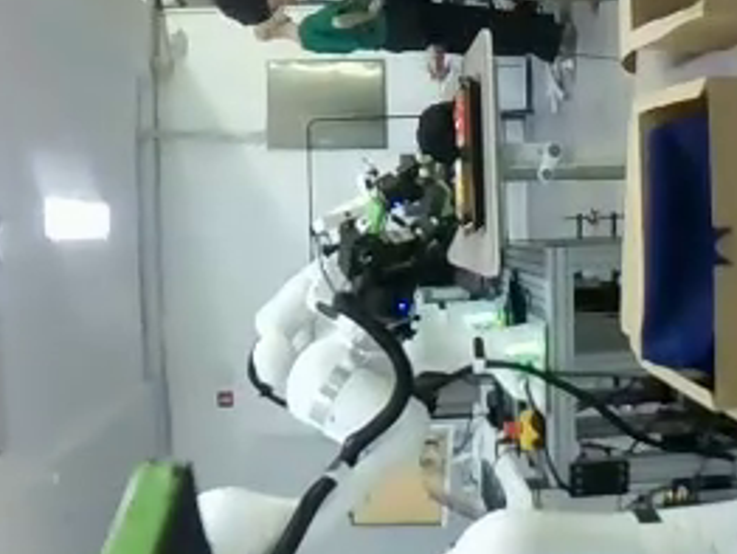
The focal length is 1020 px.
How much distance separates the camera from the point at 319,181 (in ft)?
19.222

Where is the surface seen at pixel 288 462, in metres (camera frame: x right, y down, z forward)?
(-0.487, 1.122, 6.056)

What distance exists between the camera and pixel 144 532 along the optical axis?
0.404 ft

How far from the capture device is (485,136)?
98.65 inches

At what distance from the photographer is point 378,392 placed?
45.36 inches

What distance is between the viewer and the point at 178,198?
5.844 metres

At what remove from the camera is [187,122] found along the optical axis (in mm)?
5792

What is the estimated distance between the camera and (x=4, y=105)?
12.099ft

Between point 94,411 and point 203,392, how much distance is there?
162.7 cm

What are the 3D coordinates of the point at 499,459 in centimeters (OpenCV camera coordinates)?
(36.3, 51.6, 280.7)

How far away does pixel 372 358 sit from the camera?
1.154 meters

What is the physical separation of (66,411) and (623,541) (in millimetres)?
3433

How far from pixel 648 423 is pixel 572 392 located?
29.1cm

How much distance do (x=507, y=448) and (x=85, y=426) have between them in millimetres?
2189

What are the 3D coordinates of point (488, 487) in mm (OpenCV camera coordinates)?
(345, 619, 2915)

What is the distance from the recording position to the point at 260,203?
5877 millimetres
